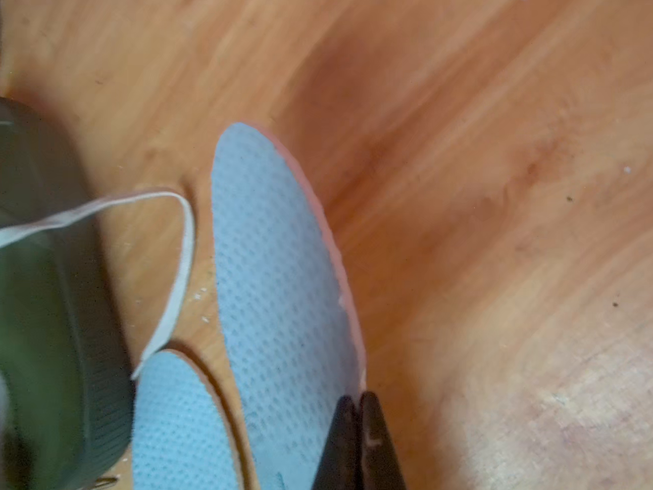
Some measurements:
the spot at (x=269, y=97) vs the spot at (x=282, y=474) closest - the spot at (x=282, y=474)
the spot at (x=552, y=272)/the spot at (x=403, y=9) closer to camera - the spot at (x=552, y=272)
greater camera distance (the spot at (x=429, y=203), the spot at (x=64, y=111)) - the spot at (x=64, y=111)
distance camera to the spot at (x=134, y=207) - 246 millimetres
